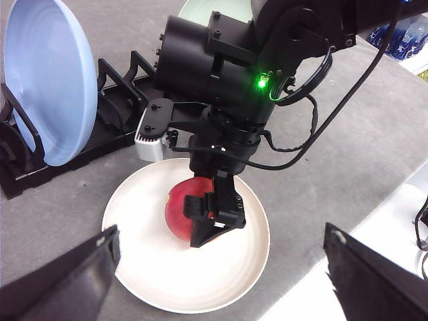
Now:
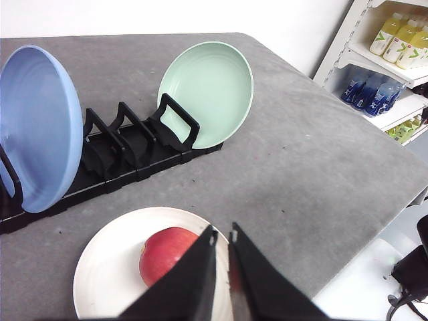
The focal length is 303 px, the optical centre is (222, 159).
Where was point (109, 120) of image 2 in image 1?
[123, 72]
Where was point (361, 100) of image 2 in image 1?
[387, 44]
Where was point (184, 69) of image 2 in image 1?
[197, 12]
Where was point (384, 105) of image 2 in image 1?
[413, 48]
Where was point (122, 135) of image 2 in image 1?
[138, 87]
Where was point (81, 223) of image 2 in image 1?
[105, 176]
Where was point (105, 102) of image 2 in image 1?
[117, 54]
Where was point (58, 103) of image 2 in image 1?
[68, 51]
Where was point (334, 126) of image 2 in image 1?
[360, 69]
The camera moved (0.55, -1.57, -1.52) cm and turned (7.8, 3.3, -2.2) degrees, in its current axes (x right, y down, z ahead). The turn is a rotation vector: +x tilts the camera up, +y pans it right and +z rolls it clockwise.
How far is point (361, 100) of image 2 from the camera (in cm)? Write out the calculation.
Match in image 1: (387, 44)
Lens distortion: small
Without the rotation = (387, 44) rotated by (-7.8, -3.3, 2.2) degrees = (362, 97)
Shift in y = 97 − 100 = -3 px, too small to triangulate
Depth by eye ≈ 177.8 cm
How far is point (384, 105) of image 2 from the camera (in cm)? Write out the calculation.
Match in image 1: (413, 48)
Lens distortion: small
Without the rotation = (413, 48) rotated by (-7.8, -3.3, 2.2) degrees = (386, 102)
Shift in y = 102 − 105 = -3 px, too small to triangulate
Depth by eye ≈ 178.0 cm
